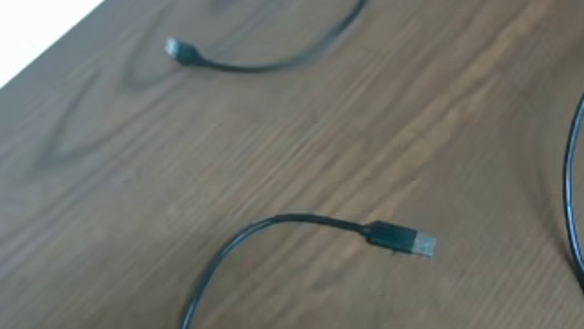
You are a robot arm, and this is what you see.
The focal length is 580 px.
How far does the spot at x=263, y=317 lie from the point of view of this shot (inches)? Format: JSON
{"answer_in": 13.7}
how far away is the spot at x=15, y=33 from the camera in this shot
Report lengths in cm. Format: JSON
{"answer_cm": 51.4}
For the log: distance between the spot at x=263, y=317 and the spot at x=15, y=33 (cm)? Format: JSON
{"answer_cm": 33.6}
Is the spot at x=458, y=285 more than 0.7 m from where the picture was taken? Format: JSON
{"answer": false}
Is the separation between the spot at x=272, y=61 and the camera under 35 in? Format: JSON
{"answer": true}
